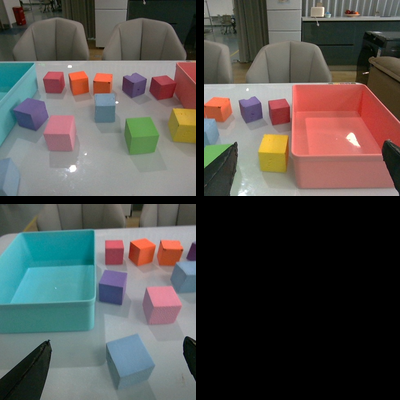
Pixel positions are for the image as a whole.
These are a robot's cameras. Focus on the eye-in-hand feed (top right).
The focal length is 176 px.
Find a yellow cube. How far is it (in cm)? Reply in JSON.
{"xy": [274, 152], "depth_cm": 37.5}
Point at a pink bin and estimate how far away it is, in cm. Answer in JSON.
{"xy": [347, 134], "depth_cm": 51.7}
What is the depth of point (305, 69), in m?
1.027
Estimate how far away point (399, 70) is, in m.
1.241
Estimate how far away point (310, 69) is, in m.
1.014
